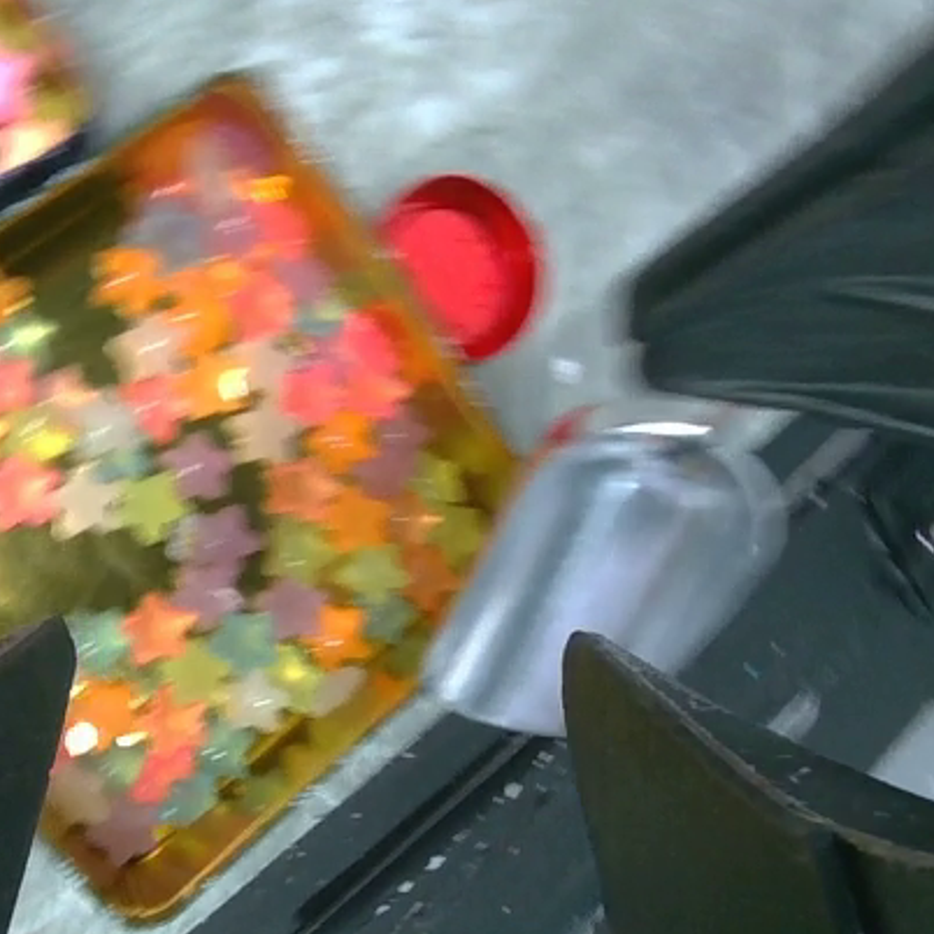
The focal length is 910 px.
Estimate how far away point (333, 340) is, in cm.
29.3
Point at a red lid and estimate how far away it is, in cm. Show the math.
Pixel: (463, 247)
Edges: (417, 186), (521, 326)
Size in the image = sqrt((521 - 417)**2 + (326 - 186)**2) = 174 px
Physical size ~ 6.0 cm
Distance from the camera = focal length * physical size / size in the image = 910 * 6.0 / 174 = 31.4 cm
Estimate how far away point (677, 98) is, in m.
0.352
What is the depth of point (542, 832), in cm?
33.8
